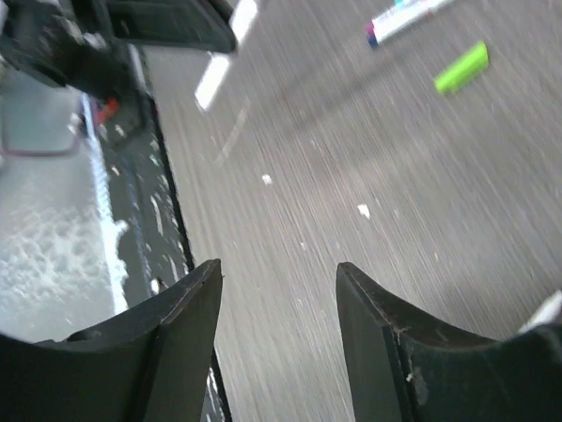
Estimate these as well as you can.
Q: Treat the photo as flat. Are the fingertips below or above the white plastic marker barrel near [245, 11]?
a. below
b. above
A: a
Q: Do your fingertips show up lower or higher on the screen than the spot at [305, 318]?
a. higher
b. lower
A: a
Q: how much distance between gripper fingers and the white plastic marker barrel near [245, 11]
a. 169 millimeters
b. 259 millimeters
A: a
